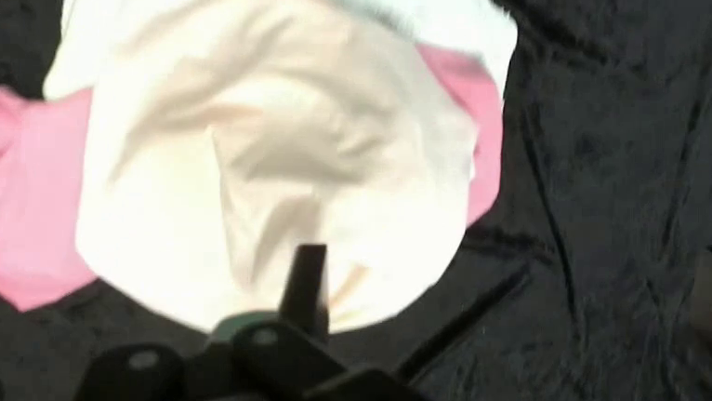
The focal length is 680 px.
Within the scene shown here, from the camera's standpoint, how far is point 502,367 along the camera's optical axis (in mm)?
658

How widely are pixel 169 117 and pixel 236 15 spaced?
8.1 cm

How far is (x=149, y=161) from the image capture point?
42.3 centimetres

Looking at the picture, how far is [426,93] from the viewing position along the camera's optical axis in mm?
429

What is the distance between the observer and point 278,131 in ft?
1.29

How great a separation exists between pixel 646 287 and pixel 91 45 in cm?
53.3

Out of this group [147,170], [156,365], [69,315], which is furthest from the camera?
[69,315]

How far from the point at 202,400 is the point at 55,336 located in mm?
488

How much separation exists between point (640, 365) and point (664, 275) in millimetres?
105

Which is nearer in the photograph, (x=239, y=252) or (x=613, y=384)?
(x=239, y=252)

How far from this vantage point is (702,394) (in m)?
0.73

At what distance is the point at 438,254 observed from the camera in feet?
1.34

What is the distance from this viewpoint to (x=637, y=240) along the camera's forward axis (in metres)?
0.63

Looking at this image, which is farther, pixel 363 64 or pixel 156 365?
pixel 363 64

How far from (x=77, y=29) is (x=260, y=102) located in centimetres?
14.0

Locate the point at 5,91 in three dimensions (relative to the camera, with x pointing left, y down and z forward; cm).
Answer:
(22.9, -7.1, 45.3)

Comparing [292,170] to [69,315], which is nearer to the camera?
[292,170]

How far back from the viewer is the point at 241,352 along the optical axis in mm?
113

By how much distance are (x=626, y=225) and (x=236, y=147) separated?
15.46 inches

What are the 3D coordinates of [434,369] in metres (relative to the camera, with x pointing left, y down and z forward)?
(-0.074, 0.158, 0.642)

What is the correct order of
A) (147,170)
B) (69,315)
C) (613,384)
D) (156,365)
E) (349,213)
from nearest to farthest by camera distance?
(156,365) < (349,213) < (147,170) < (69,315) < (613,384)

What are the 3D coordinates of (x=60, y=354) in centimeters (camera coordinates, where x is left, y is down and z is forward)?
(23.3, 12.1, 55.4)

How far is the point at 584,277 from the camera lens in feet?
2.08
